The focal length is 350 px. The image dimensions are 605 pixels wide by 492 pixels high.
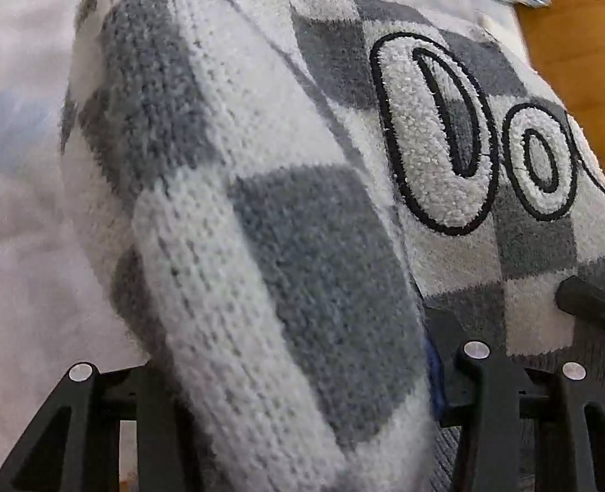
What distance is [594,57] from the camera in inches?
27.14

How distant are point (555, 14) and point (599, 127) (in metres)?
0.42

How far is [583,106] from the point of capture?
783mm

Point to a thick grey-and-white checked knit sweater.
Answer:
(269, 151)

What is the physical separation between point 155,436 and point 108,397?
24 millimetres

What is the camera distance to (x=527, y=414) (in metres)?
0.06

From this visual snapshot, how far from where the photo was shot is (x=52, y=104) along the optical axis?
0.27 meters

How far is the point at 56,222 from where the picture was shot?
292 millimetres

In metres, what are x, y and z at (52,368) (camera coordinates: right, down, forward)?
(-0.273, 0.144, 0.287)

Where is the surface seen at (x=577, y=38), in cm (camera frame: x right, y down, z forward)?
(91.1, -65.8, 70.9)

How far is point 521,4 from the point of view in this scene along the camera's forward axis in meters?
0.81

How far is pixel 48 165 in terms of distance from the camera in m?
0.28

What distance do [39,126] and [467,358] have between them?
1.309 feet

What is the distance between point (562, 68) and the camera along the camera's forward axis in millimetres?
796
